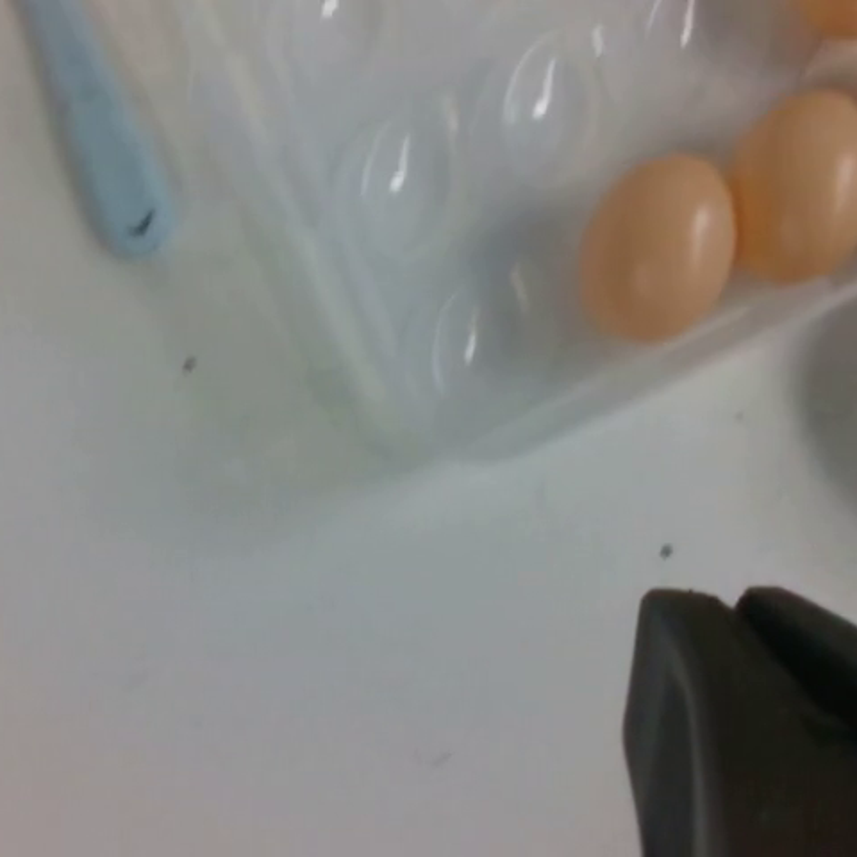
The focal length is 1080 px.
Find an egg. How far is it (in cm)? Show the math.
Location: (657, 254)
Edge pixels: (636, 339), (682, 155)
Apparent size = sqrt((682 - 636)^2 + (339 - 155)^2) = 190 px
Actual size ≈ 5.3 cm
Depth = focal length * actual size / apparent size = 1080 * 5.3 / 190 = 30.1 cm
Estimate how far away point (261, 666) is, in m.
0.351
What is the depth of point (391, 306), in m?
0.352
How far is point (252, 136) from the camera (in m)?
0.355
